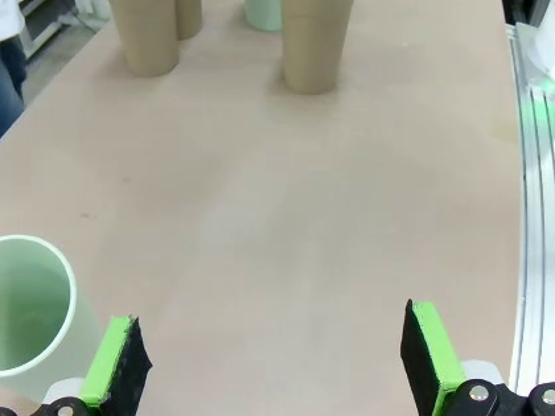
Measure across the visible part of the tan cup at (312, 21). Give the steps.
True span ≈ 7.0 cm
Opposite edges: (283, 21), (348, 21)
Span in the image = 348 - 283 = 65 px
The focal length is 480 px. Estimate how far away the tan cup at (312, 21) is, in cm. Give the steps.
Depth = focal length · true span / span in the image = 480 · 7.0 / 65 = 51.7 cm
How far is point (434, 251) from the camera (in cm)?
42.4
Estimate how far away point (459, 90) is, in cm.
56.8
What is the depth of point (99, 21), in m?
2.259
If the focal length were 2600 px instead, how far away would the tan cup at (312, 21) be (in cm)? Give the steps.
Depth = focal length · true span / span in the image = 2600 · 7.0 / 65 = 280.0 cm
